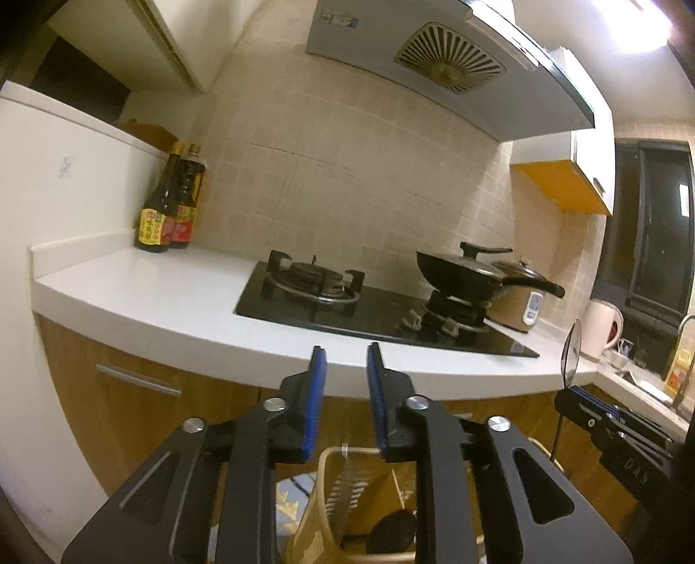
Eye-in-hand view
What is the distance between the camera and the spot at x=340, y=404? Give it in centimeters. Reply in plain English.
32.0 cm, roughly.
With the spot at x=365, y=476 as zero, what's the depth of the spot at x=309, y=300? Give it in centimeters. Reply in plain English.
36.5 cm more distance.
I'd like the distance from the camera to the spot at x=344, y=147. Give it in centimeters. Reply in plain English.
77.1 cm.
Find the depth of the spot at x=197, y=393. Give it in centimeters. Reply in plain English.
Close to 27.7 cm.
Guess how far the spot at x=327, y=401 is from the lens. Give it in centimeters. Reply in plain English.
That's 31.5 cm.
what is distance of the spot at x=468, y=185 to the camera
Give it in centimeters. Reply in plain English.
Looks like 91.0 cm.
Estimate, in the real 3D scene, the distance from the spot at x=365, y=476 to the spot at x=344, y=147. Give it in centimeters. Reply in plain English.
Roughly 85.5 cm in a straight line.
